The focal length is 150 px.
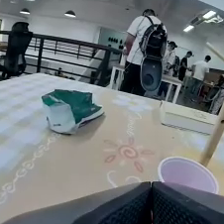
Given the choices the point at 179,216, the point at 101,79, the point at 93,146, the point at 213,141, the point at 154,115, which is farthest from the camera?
the point at 101,79

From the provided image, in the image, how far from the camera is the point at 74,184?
0.216 meters

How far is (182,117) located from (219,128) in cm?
23.7

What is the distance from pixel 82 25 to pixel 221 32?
4.547 metres

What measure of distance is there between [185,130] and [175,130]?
0.141ft

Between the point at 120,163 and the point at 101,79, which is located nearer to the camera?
the point at 120,163

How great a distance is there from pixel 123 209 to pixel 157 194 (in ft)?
0.097

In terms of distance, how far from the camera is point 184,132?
441mm

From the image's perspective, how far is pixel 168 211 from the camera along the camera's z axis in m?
0.078

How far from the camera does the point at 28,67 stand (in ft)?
10.065

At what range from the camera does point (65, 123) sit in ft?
1.022

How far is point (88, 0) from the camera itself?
411.5cm

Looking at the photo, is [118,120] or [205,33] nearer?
[118,120]

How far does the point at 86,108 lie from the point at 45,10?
564.5 cm

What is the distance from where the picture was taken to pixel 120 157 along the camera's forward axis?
291mm

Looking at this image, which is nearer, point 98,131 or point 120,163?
point 120,163

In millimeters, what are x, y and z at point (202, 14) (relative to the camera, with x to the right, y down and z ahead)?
(2652, -3098, 3573)

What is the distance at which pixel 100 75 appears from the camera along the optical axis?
9.304 ft

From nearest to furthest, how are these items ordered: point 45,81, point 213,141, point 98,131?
point 213,141 < point 98,131 < point 45,81

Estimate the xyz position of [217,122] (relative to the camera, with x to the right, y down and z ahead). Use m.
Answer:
(0.184, 0.019, 0.221)

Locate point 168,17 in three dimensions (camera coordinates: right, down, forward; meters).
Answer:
(1.700, -3.091, 4.098)

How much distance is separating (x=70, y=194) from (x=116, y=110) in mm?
354

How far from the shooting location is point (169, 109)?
0.492 meters
